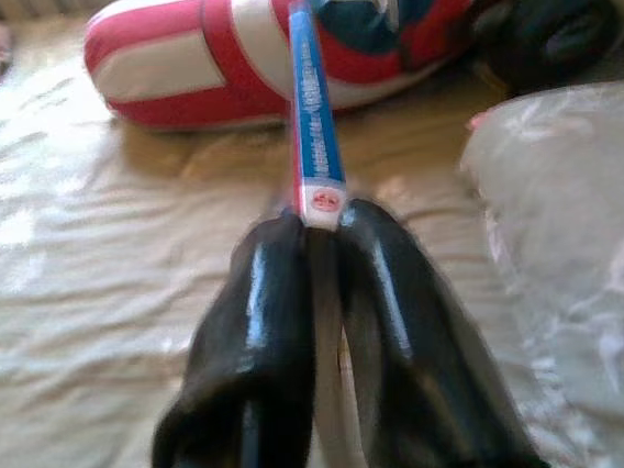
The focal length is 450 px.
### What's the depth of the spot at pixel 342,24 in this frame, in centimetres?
58.9 cm

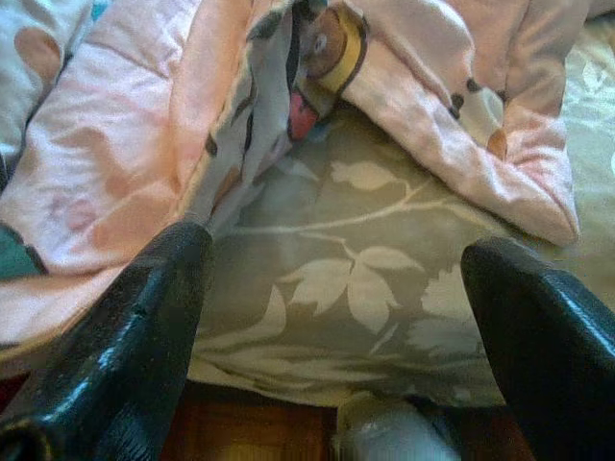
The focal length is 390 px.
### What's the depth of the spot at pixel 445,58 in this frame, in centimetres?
25.3 cm

